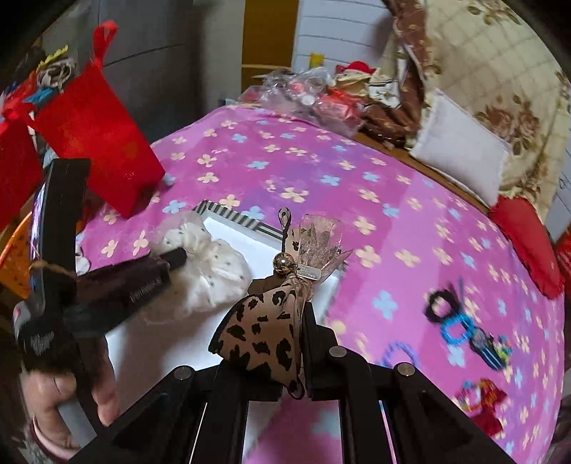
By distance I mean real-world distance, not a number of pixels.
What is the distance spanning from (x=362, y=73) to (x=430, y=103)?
0.307 metres

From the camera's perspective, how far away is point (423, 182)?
48.4 centimetres

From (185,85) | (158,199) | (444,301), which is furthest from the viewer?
(185,85)

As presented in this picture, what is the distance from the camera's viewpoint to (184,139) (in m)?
0.483

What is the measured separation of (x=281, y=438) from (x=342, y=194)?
0.396 m

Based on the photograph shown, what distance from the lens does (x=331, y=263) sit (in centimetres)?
13.6

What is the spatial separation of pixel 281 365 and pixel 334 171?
44.4 centimetres

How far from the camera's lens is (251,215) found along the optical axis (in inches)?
13.58

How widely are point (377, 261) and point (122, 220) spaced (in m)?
0.441

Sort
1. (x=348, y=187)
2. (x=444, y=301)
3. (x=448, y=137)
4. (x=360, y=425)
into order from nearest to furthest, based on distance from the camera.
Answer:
1. (x=360, y=425)
2. (x=444, y=301)
3. (x=348, y=187)
4. (x=448, y=137)

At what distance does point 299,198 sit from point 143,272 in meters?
0.309

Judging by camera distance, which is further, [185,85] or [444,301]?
[185,85]

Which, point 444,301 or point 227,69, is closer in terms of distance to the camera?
point 444,301

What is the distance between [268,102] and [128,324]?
741mm

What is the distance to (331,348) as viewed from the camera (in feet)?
0.258

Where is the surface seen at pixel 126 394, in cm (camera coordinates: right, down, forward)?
(-18.4, 16.2, 16.1)

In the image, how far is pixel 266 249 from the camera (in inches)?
11.75

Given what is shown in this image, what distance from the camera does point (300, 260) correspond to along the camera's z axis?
12.8 centimetres

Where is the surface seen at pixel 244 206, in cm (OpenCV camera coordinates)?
(-7.2, -7.7, 35.5)

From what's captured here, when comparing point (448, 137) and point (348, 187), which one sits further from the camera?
point (448, 137)

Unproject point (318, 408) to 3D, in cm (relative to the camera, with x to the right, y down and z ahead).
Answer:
(3.3, 16.3, 18.9)

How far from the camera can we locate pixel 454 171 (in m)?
0.581

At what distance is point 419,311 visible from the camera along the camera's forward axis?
0.875 ft
